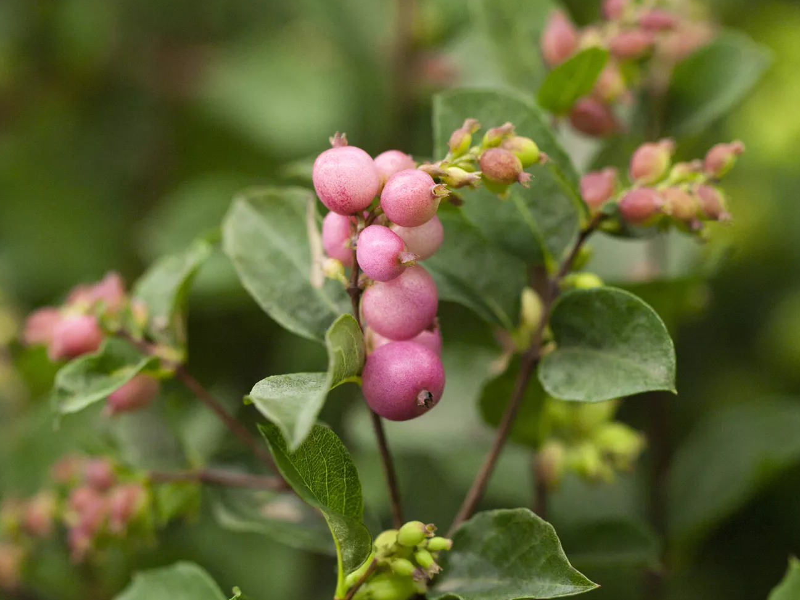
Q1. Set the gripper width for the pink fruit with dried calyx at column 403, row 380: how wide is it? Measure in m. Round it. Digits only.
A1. 0.01

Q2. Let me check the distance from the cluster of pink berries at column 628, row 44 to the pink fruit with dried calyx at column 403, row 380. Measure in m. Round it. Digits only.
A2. 0.08

